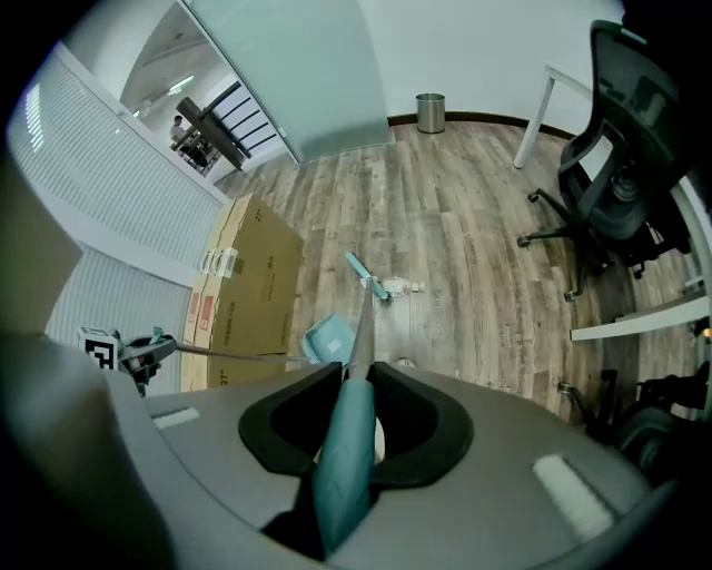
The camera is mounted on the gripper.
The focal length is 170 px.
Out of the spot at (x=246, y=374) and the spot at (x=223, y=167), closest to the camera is the spot at (x=246, y=374).
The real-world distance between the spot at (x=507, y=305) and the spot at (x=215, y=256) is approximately 1.285 metres.
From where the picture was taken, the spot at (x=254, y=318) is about 0.627 metres away.
